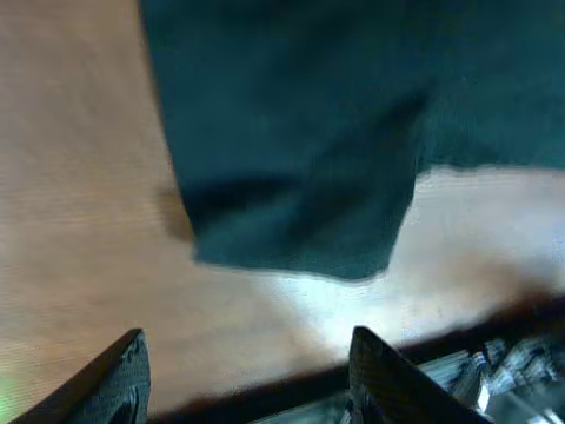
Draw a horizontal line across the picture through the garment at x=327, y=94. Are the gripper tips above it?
No.
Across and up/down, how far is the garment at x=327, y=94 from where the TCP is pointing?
3.2cm to the right and 4.6cm up, then it's aligned.
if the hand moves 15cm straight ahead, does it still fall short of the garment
No.
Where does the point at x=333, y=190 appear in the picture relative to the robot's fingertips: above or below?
In the picture, the point at x=333, y=190 is above the robot's fingertips.
